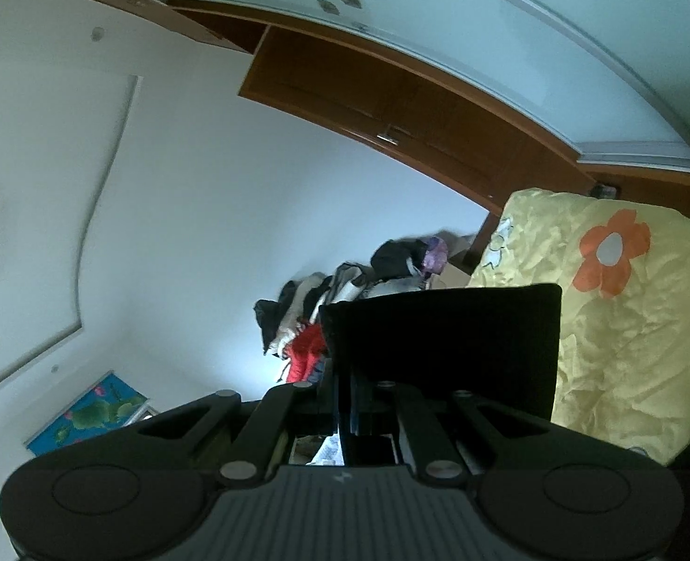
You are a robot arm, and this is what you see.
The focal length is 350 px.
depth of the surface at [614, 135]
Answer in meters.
0.71

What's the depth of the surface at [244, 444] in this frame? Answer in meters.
0.06

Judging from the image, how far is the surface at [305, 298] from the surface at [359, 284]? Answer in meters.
0.39

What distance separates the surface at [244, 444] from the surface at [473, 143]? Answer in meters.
2.36

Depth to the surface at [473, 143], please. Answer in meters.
2.06

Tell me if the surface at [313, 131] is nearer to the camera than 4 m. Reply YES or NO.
YES.

